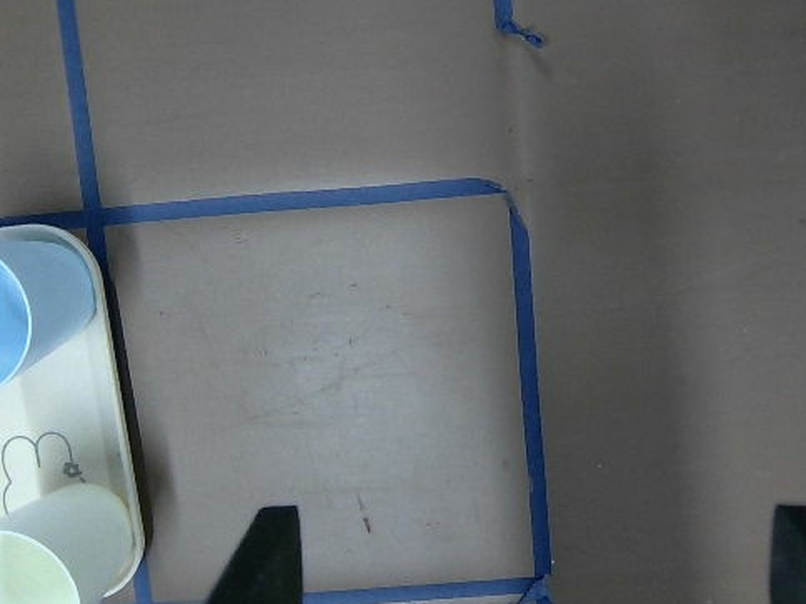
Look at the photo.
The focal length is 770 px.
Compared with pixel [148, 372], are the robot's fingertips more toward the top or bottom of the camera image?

bottom

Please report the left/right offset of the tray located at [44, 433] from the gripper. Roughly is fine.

left: 271 millimetres

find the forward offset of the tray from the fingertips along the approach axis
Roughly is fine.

285 millimetres

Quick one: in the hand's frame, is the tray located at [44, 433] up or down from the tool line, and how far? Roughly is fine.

down: 84 millimetres

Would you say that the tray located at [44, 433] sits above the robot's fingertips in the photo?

yes

